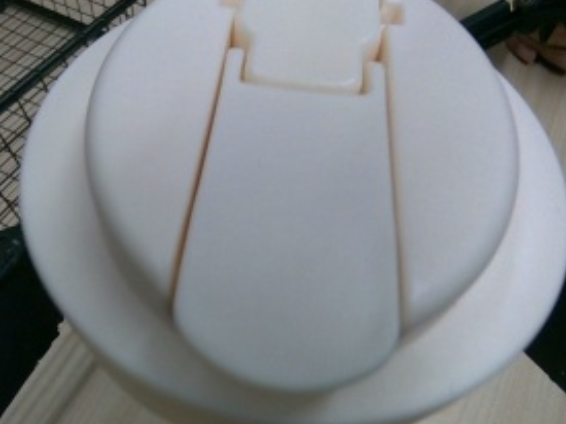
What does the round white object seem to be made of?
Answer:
It seems to be made of plastic.
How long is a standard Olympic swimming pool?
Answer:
An Olympic swimming pool is 50 metres long.
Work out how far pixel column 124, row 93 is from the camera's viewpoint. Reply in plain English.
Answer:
Looking through the camera, pixel column 124, row 93 is about 61 mm away.
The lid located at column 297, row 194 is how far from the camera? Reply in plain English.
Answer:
Looking through the camera, the lid located at column 297, row 194 is about 56 mm away.
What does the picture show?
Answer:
A close-up from above of a round white lid with a long flap, with black wire mesh behind it on the left.
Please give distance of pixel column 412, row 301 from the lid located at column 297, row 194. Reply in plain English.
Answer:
In the real scene, pixel column 412, row 301 and the lid located at column 297, row 194 are separated by 18 mm, point to point.
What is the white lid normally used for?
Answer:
Covering a container
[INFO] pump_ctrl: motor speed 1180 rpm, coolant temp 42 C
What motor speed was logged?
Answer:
The logged motor speed was 1180 rpm.
